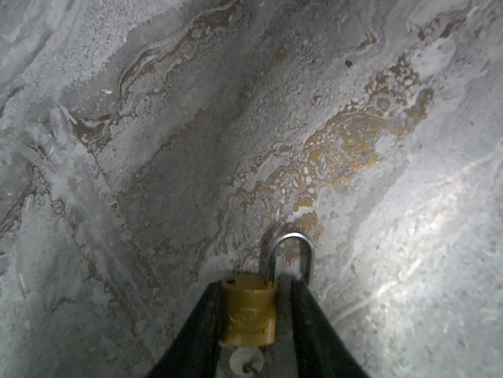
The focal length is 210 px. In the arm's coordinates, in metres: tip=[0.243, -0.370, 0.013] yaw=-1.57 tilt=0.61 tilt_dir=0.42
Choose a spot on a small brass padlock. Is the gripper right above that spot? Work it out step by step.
Small brass padlock: pixel (250, 314)
Spot straight below the gripper: (256, 299)
Gap right in the image ≈ -0.001 m
Gap up in the image ≈ -0.004 m
Image right, in the arm's axes = (cos(yaw), sin(yaw)) = (cos(-1.57), sin(-1.57)) = (0.001, -1.000)
Image up, in the arm's axes = (-sin(yaw), cos(yaw)) = (1.000, 0.001)
Move = gap right × image right + gap up × image up = -0.001 × (0.001, -1.000) + (-0.004) × (1.000, 0.001) = (-0.004, 0.001) m
New position = tip + move = (0.243, -0.370) + (-0.004, 0.001) = (0.239, -0.369) m
Distance to move = √((-0.004)² + 0.001²) = 0.004 m
Lined up (within 0.02 m)? 0.004 < 0.02, so yes
